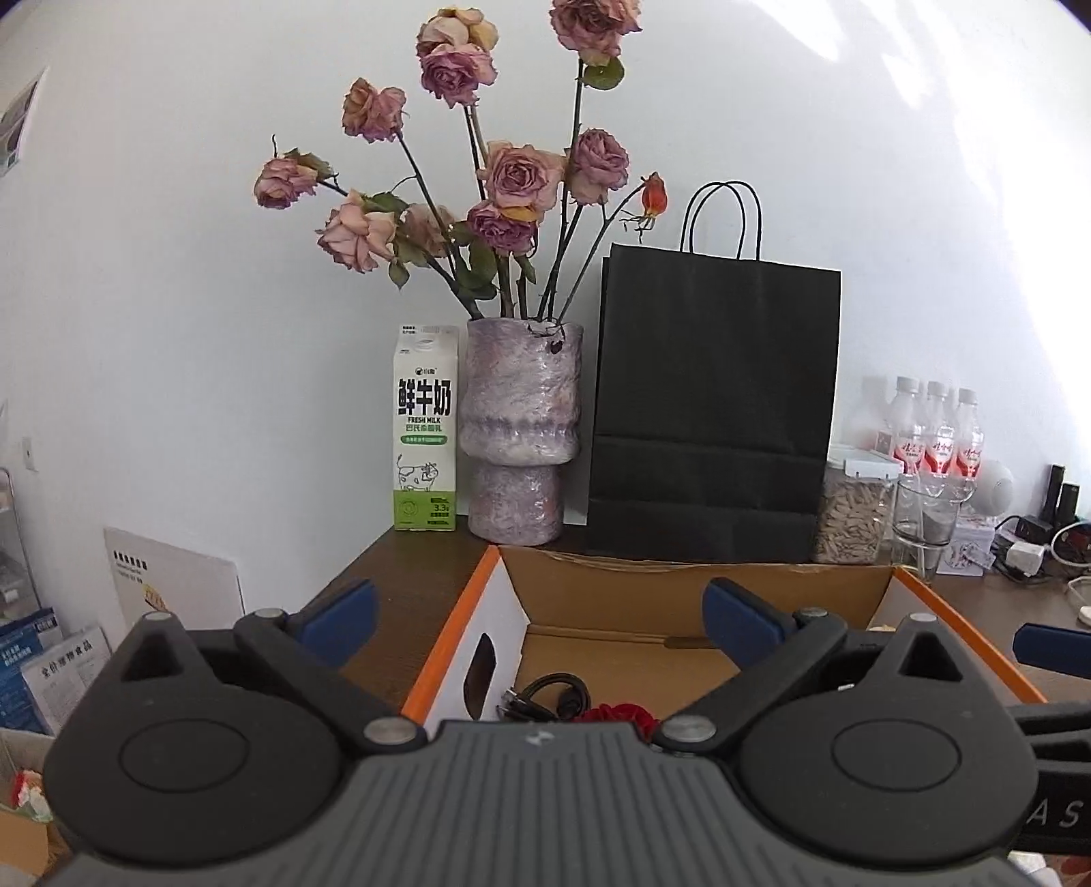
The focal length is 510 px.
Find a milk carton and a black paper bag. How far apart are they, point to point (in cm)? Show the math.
Milk carton: at (426, 355), depth ≈ 53.9 cm
Black paper bag: at (717, 355), depth ≈ 49.2 cm
Offset across the image ≈ 30.5 cm
Depth offset = 53.9 − 49.2 = 4.7 cm
Straight-line distance = √(offset across the image² + depth offset²) = √(30.5² + 4.7²) = 30.9 cm
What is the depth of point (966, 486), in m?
0.52
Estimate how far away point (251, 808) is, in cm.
3.9
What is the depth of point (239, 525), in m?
0.73
